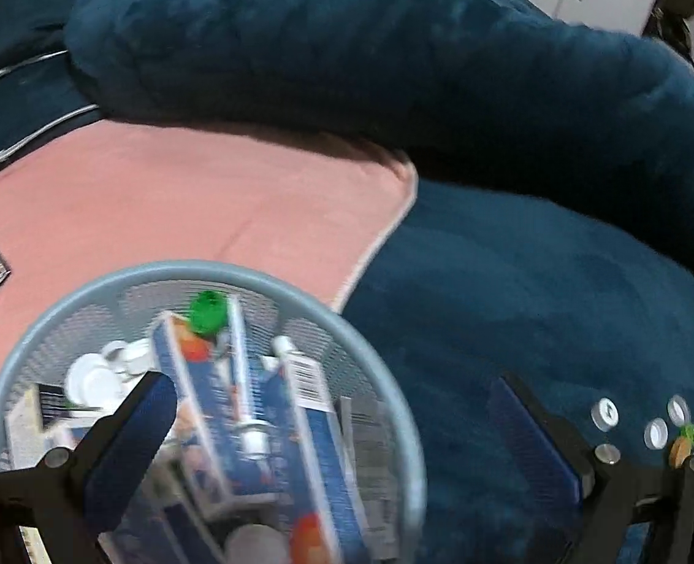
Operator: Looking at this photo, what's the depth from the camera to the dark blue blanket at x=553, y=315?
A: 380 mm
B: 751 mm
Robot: A
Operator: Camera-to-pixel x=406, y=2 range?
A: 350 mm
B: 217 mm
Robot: A
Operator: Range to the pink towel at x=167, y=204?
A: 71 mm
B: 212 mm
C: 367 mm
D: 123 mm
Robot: C
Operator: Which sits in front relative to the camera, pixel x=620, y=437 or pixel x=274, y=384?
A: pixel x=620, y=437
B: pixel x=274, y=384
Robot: B
